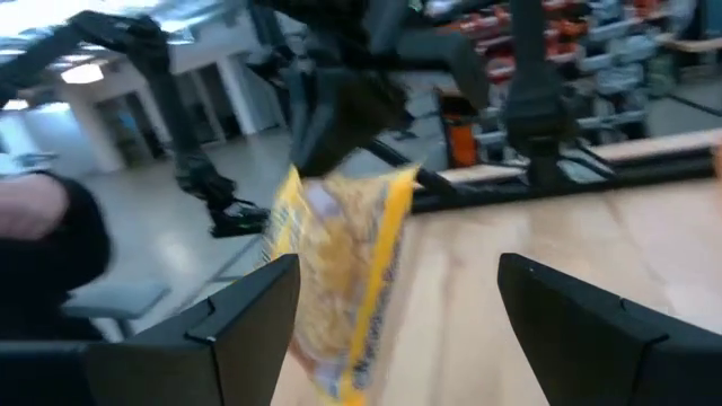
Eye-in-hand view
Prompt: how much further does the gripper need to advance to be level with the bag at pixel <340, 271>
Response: 0.066 m

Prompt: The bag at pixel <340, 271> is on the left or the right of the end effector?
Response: left

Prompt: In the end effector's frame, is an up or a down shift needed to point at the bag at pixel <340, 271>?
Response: down

